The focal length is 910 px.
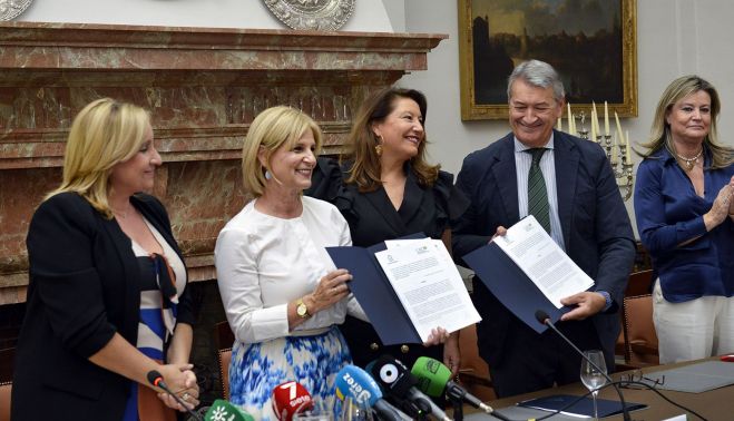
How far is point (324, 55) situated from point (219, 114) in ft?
2.03

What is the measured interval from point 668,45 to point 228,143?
3.90 m

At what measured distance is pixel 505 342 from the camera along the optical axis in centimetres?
306

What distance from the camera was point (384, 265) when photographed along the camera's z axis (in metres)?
2.62

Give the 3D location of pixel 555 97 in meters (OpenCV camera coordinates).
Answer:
(0.64, -0.38, 3.09)

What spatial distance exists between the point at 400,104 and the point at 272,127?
597mm

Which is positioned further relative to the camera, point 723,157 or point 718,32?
point 718,32

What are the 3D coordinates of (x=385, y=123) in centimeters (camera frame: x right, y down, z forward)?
(6, -29, 305)

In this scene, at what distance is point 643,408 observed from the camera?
2.44 m

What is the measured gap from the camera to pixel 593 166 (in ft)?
10.3

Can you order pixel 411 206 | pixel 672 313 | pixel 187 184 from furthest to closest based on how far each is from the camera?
pixel 187 184
pixel 672 313
pixel 411 206

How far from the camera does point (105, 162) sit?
7.59 ft

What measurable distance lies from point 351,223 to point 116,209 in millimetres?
797

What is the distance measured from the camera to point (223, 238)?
257cm

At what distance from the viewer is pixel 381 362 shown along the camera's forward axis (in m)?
2.03

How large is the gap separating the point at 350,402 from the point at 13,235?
2744 millimetres

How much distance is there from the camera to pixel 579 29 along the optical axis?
6418 mm

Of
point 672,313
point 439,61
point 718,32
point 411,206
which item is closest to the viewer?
point 411,206

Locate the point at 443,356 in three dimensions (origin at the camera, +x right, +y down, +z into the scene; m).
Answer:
(0.26, 0.50, 3.12)

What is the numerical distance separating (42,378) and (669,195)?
2403 millimetres

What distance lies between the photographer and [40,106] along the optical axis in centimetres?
421

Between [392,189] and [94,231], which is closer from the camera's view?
[94,231]

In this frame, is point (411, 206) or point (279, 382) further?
point (411, 206)
